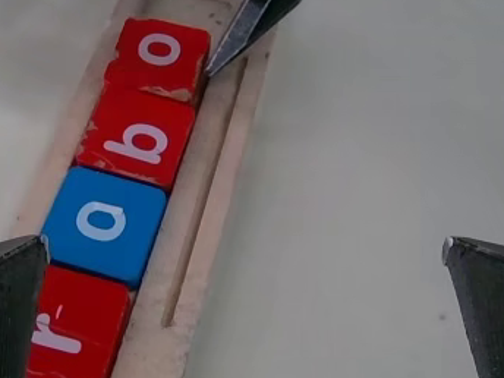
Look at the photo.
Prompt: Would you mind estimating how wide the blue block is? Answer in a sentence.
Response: I'd estimate 32 millimeters.

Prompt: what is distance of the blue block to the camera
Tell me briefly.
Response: Close to 170 millimeters.

